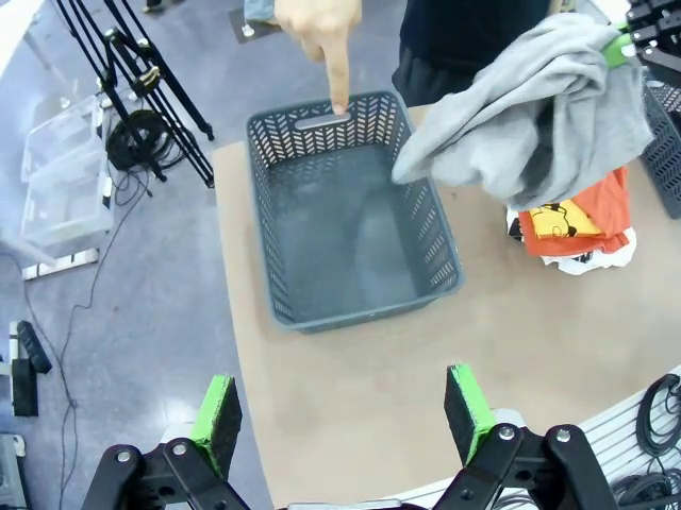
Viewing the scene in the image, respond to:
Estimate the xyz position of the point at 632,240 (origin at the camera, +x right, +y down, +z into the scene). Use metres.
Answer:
(0.498, -0.026, 0.514)

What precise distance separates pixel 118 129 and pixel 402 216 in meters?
1.786

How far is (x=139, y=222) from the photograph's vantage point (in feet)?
5.129

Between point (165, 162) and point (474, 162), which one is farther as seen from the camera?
point (165, 162)

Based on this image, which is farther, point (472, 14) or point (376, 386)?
point (472, 14)

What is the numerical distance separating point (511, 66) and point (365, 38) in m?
1.951

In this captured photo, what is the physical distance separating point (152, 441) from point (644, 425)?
1.580 m

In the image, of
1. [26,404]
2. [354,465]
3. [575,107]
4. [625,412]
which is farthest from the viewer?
[26,404]

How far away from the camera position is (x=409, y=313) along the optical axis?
21.06 inches

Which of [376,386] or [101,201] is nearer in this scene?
[376,386]

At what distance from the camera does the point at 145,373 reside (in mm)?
1351

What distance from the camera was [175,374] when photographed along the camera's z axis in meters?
1.351

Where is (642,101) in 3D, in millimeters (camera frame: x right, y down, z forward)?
(249, -126, 224)

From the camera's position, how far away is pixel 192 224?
5.082ft

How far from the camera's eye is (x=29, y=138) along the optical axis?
1579 millimetres

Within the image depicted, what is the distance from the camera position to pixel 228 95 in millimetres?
1775

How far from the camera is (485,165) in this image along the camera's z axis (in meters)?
0.268

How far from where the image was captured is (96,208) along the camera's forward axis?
1.428m

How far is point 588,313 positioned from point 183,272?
1.409 meters

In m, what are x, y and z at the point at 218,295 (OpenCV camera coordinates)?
(-0.463, 0.156, 1.446)

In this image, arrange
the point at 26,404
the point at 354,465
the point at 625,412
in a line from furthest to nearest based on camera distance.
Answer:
the point at 26,404
the point at 625,412
the point at 354,465

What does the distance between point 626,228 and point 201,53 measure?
2.188m

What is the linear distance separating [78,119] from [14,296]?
3.308 ft
